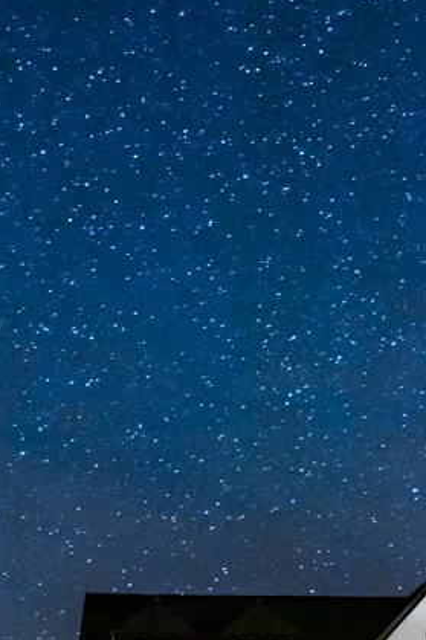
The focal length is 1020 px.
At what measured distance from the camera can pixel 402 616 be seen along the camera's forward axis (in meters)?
30.4

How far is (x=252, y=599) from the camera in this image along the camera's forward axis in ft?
120

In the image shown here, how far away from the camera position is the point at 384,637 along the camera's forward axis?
99.1ft

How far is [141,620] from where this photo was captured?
3273 centimetres

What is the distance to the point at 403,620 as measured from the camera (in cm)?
3051

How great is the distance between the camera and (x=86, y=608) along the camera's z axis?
34999 millimetres

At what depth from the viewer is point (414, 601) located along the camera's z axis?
30771mm
